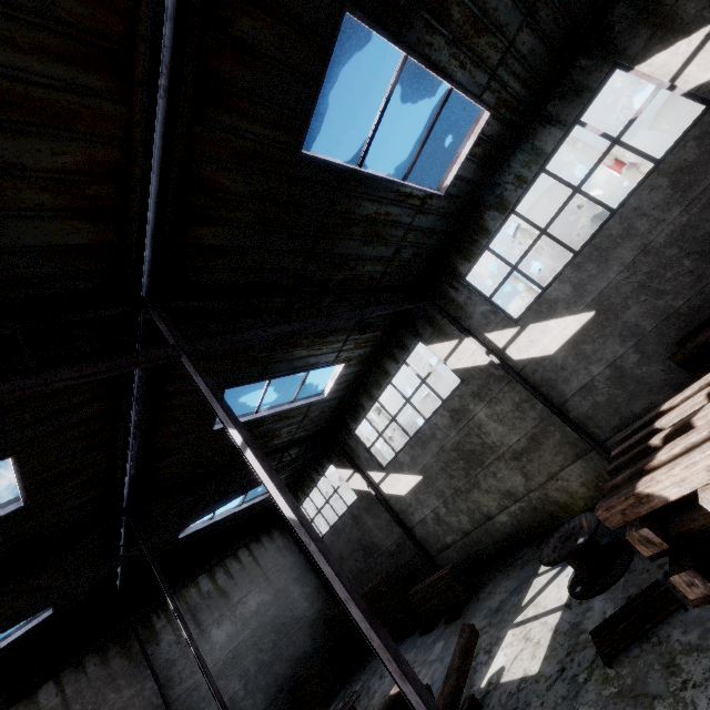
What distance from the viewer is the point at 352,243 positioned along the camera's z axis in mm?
8289

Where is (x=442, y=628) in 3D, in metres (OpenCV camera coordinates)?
(2.71, 8.50, 11.03)

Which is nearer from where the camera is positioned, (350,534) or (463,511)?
(463,511)

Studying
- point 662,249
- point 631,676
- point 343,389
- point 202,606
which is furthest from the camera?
point 202,606

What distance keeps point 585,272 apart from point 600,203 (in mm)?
1551

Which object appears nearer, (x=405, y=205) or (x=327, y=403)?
(x=405, y=205)

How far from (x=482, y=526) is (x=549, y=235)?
941 centimetres

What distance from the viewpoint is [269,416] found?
1208 centimetres

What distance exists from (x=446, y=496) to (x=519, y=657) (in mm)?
6016

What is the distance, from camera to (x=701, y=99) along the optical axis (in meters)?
6.86

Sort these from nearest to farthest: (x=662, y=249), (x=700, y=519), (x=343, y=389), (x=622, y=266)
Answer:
1. (x=700, y=519)
2. (x=662, y=249)
3. (x=622, y=266)
4. (x=343, y=389)

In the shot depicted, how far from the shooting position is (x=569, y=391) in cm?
942

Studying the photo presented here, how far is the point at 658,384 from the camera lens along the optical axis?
8180 mm

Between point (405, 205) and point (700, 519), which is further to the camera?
point (405, 205)

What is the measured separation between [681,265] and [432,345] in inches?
249

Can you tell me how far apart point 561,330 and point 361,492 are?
421 inches

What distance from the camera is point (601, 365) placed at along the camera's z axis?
8.82m

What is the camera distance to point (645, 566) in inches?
244

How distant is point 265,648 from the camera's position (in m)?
16.2

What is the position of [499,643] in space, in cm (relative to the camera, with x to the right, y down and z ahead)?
(316, 631, 775)

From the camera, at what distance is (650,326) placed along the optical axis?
26.4 feet

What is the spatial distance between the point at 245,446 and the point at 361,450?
1083 cm

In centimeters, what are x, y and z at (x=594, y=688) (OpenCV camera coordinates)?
(333, 464, 494)
